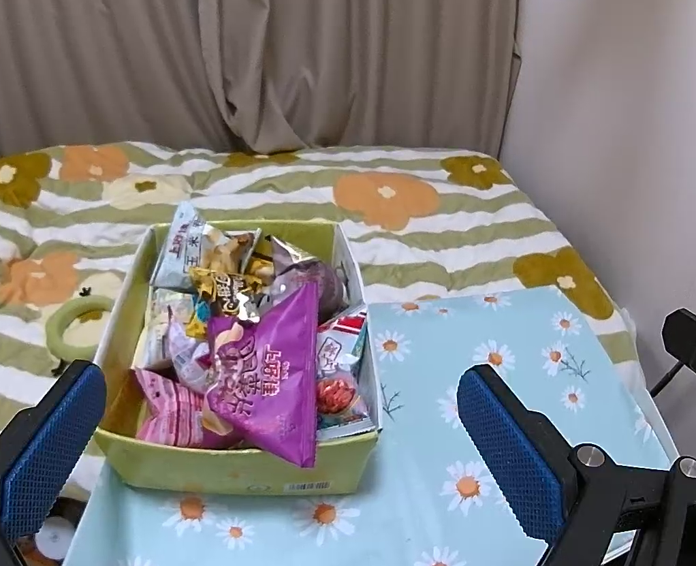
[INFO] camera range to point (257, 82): 1187 mm
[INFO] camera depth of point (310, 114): 1392 mm
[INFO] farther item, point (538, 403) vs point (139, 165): point (139, 165)
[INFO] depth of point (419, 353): 544 mm
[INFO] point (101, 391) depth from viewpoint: 99 mm
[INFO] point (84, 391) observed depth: 90 mm
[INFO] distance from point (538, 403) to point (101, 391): 514 mm
